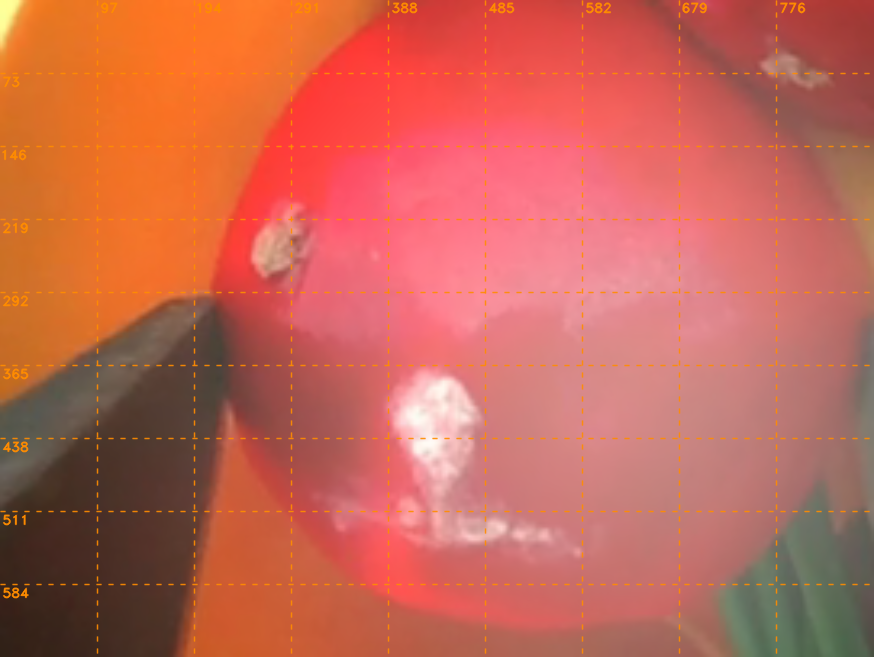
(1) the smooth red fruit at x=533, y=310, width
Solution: Around 6.8 centimetres
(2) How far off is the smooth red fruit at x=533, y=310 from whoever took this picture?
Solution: Around 12.0 centimetres
